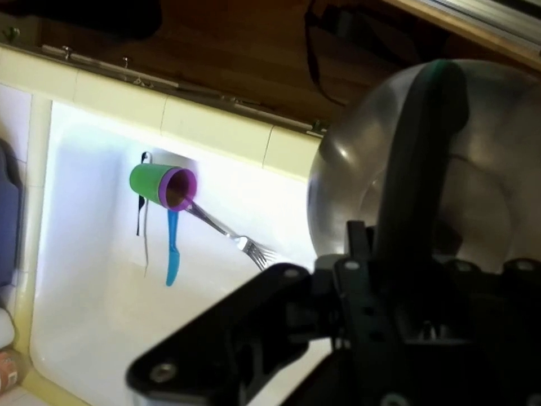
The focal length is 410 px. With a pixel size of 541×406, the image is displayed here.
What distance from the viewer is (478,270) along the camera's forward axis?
124 millimetres

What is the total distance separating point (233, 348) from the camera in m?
0.093

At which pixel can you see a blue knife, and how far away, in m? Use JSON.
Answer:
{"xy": [172, 254], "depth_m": 0.800}

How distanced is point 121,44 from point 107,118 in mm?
1255

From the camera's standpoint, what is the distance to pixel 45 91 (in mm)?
626

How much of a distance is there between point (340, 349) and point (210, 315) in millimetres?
33

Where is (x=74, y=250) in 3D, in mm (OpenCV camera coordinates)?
(-355, 86, 768)

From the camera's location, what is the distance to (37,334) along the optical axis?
760mm

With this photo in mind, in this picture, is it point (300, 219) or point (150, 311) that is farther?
point (150, 311)

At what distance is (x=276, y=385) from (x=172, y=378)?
1.57 inches

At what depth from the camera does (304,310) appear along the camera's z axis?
4.68 inches

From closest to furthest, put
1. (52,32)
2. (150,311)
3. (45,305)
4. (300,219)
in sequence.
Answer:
(300,219), (45,305), (150,311), (52,32)

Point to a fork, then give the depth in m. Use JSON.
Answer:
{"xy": [253, 250], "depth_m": 0.727}

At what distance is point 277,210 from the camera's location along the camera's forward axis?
2.284 ft

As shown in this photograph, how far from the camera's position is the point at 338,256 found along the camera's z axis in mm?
140

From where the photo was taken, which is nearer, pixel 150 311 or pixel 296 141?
pixel 296 141

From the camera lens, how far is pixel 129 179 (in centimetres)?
75.3

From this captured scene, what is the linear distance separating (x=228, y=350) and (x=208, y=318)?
12mm

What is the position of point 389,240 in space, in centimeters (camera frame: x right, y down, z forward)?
(3.8, 1.2, 12.9)
